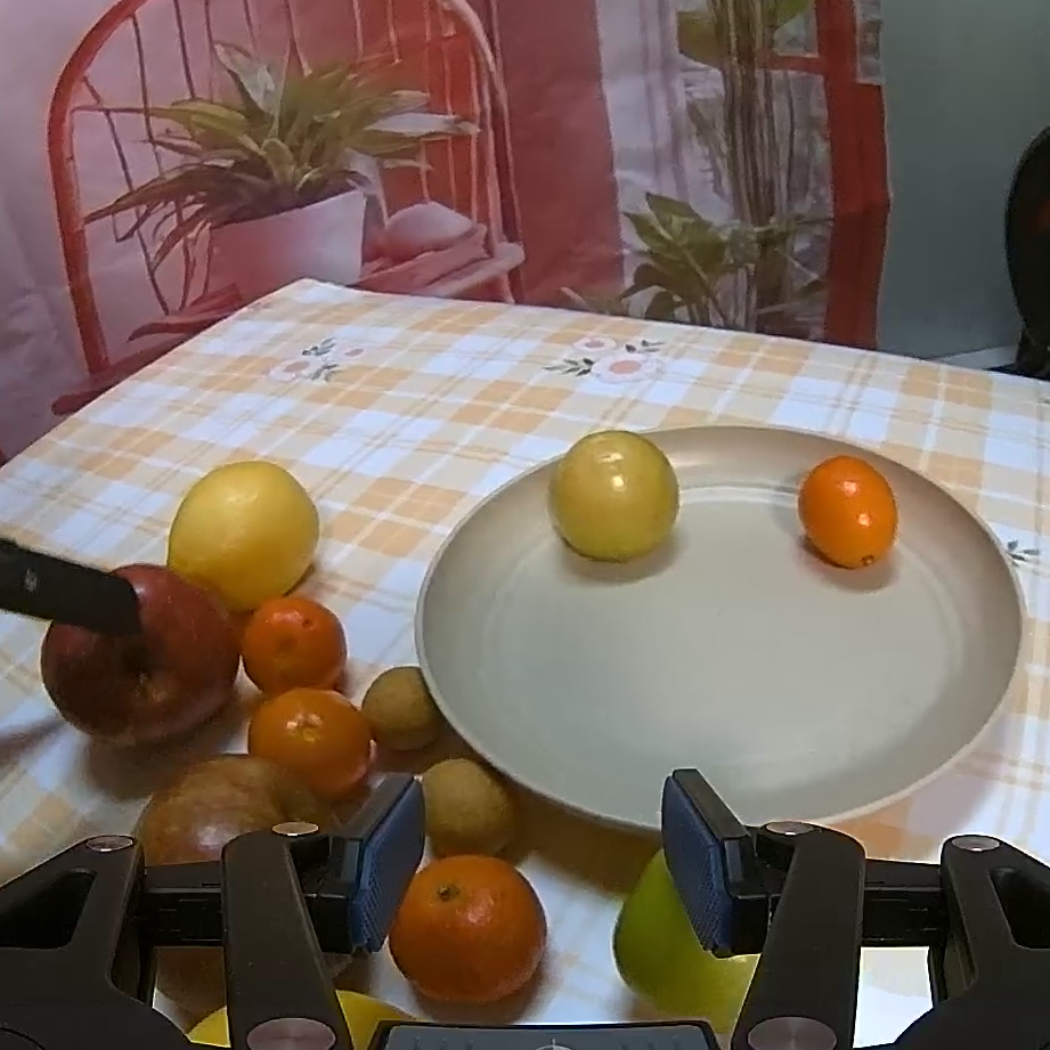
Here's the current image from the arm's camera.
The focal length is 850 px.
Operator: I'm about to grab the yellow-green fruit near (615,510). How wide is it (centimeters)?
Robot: roughly 4.7 cm
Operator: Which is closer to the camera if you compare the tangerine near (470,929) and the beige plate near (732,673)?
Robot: the tangerine
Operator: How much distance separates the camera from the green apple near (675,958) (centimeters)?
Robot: roughly 16.1 cm
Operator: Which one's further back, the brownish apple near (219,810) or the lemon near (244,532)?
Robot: the lemon
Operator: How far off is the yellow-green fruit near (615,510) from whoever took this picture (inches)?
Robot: roughly 11.7 in
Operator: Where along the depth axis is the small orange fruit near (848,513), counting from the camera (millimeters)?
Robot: roughly 281 mm
